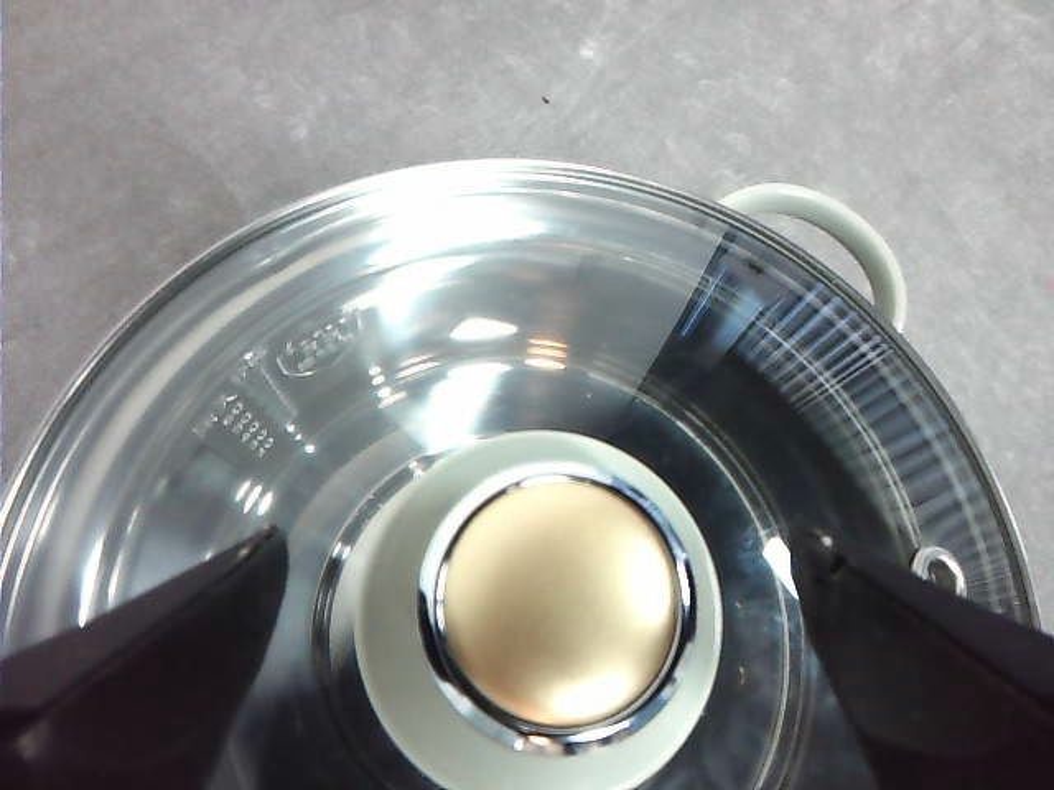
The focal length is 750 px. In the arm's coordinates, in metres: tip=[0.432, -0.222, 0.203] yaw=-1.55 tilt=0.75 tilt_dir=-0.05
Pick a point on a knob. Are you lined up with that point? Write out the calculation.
Knob: pixel (552, 608)
Spot straight below the gripper: (538, 547)
Gap right in the picture ≈ 0.002 m
Gap up in the picture ≈ -0.011 m
Picture right, in the arm's axes = (cos(yaw), sin(yaw)) = (cos(-1.55), sin(-1.55)) = (0.021, -1.000)
Picture up, in the arm's axes = (-sin(yaw), cos(yaw)) = (1.000, 0.021)
Move = gap right × picture right + gap up × picture up = 0.002 × (0.021, -1.000) + (-0.011) × (1.000, 0.021) = (-0.011, -0.002) m
New position = tip + move = (0.432, -0.222) + (-0.011, -0.002) = (0.421, -0.224) m
Length of the move = √((-0.011)² + (-0.002)²) = 0.011 m
Lined up (within 0.02 m)? 0.011 < 0.02, so yes
